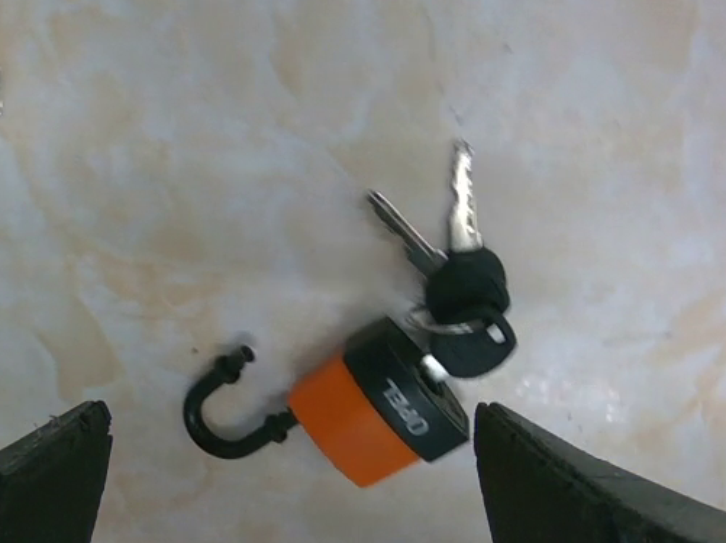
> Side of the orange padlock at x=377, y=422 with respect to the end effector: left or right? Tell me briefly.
Relative to the gripper, the orange padlock at x=377, y=422 is on the right.
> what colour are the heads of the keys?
the key heads are black.
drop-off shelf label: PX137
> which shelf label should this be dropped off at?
it should go to the shelf labelled PX137.
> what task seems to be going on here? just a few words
unlocking or picking up a padlock
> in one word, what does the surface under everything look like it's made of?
marble
